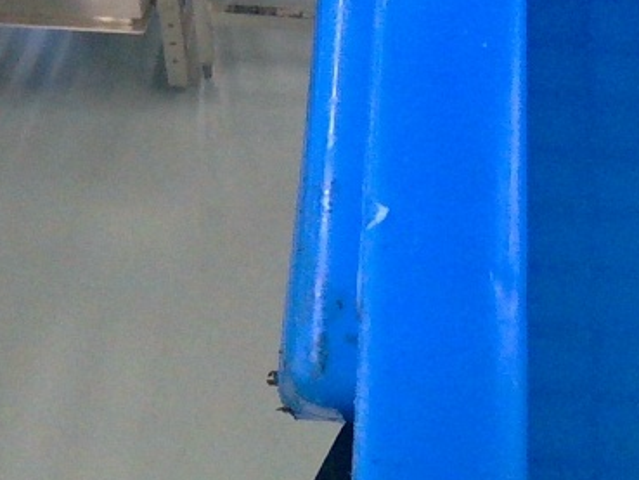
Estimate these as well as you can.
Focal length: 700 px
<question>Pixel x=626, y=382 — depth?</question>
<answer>That's 215 millimeters.</answer>
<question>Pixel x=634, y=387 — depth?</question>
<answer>That's 214 millimeters.</answer>
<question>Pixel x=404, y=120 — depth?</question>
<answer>That's 70 millimeters.</answer>
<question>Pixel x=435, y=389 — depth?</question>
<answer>That's 63 millimeters.</answer>
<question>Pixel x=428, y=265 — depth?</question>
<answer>That's 66 millimeters.</answer>
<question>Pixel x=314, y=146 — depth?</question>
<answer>That's 76 millimeters.</answer>
